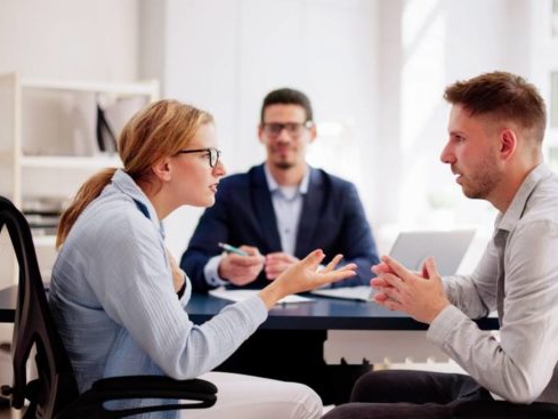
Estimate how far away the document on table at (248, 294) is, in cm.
292.8
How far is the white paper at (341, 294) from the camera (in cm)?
301.8
